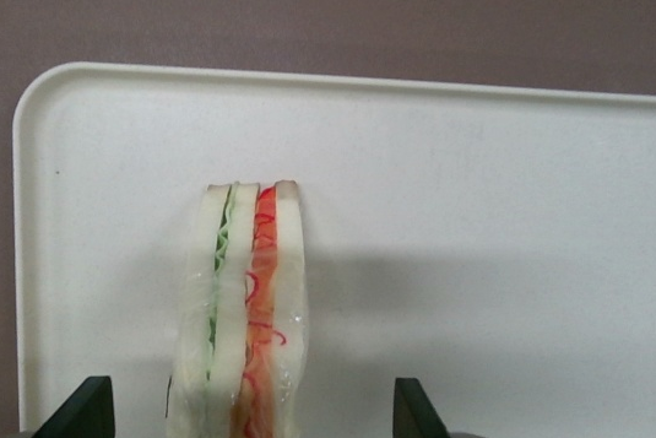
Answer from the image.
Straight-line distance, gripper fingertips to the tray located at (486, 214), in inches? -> 6.3 inches, roughly.
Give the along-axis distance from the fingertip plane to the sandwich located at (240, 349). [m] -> Roughly 0.007 metres ahead of the tips.
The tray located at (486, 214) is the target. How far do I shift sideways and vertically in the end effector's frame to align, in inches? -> It's 4.6 inches right and 1.8 inches up.
